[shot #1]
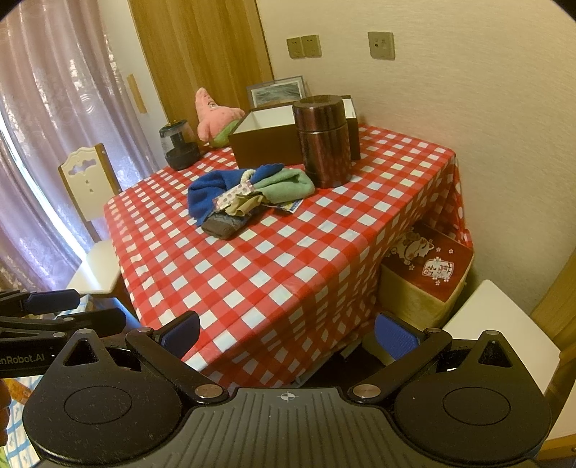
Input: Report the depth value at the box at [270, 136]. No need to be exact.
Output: 65 cm
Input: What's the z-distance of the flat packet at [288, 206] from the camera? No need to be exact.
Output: 58 cm
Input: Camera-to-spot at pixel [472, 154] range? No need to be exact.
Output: 59 cm
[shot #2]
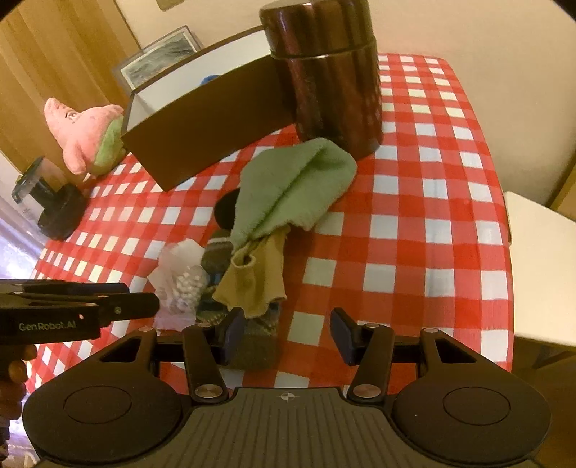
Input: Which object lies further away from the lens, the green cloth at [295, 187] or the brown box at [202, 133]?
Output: the brown box
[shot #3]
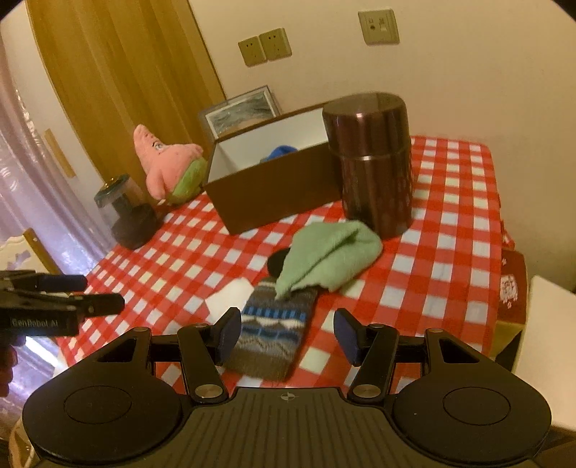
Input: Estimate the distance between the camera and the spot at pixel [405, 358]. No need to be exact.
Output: 8 cm
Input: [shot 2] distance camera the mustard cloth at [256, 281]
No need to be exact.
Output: 21 cm
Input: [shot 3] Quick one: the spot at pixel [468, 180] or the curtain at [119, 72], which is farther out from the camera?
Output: the curtain at [119, 72]
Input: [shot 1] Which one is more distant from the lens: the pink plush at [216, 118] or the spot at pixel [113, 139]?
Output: the spot at pixel [113, 139]
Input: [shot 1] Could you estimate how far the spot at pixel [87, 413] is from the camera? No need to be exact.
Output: 4 cm
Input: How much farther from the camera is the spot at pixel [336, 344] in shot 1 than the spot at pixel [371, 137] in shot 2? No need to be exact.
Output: 42 cm
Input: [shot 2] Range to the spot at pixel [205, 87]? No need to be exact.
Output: 28 cm
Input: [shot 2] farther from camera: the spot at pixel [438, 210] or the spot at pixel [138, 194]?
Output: the spot at pixel [138, 194]
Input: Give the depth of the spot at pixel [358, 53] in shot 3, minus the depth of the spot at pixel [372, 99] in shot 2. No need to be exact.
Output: 26 cm
